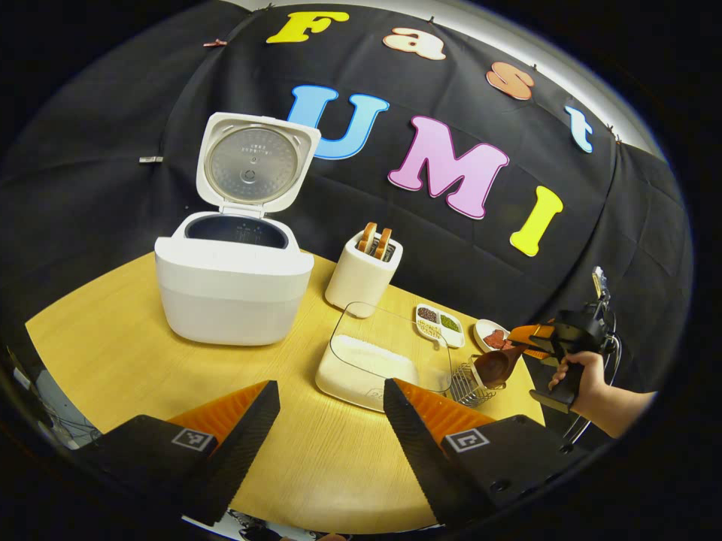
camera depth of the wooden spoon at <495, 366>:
36.4 centimeters
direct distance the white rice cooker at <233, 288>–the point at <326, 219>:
54.5 centimeters
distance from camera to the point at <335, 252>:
81.1 centimeters
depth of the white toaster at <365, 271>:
49.3 centimeters
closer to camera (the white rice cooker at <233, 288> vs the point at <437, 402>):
the point at <437, 402>
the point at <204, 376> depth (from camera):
27.2 centimeters
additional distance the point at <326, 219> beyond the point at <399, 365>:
33.9 centimeters
